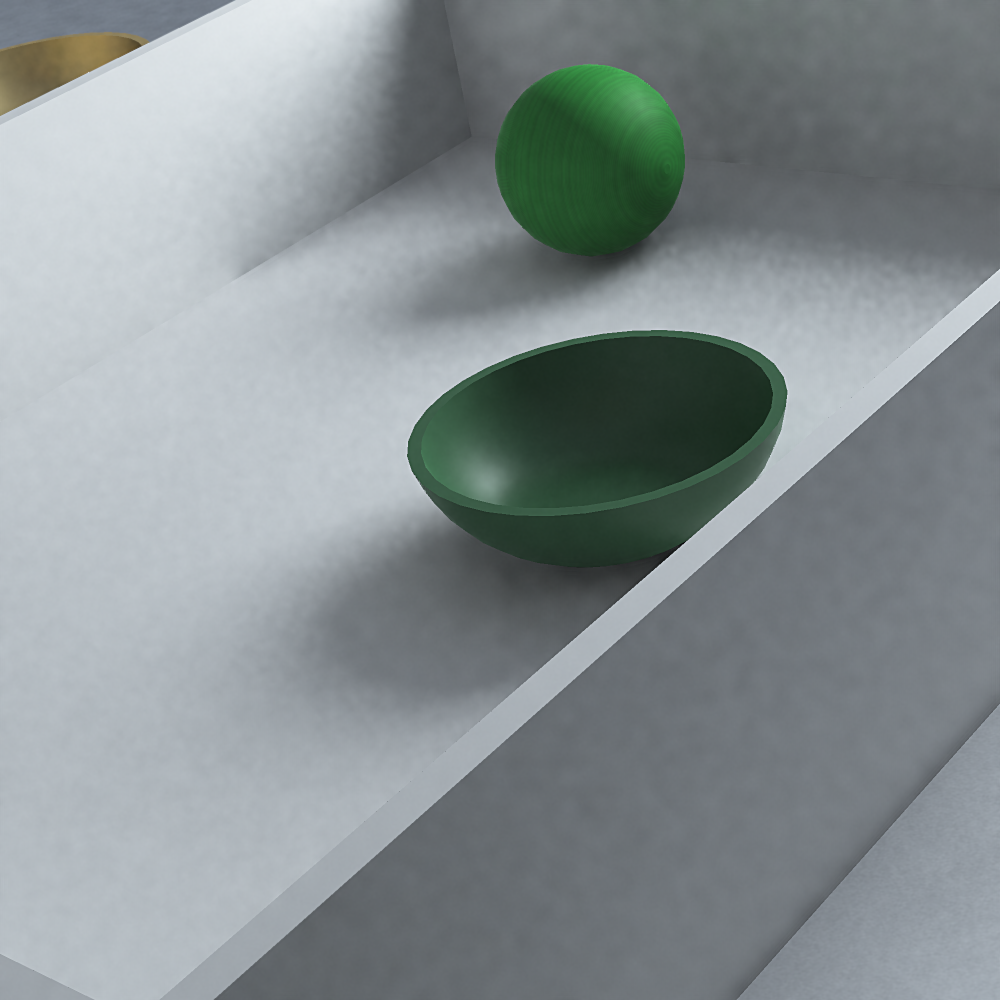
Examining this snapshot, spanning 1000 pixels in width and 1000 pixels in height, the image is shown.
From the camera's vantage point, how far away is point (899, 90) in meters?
0.599

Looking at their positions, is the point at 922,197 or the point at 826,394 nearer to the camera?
the point at 826,394

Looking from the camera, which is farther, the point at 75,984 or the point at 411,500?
the point at 411,500

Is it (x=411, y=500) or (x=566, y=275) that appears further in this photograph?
(x=566, y=275)

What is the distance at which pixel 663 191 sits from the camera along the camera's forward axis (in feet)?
1.921

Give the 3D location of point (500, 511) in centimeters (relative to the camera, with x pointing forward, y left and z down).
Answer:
(44.0, 0.0, 0.2)

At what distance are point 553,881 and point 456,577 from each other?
172mm

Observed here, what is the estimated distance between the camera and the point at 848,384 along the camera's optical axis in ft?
1.688

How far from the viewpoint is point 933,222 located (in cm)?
58.5

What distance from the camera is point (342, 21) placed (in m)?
0.657

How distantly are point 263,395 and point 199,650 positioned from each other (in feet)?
0.391

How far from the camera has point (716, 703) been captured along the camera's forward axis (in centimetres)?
32.8

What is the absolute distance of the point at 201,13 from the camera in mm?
4269

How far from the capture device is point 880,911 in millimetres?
359

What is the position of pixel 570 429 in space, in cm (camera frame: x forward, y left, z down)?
(50.1, -1.6, -1.6)

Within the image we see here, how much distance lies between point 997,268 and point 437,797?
31.6 centimetres

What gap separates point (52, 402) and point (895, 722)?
0.962 ft
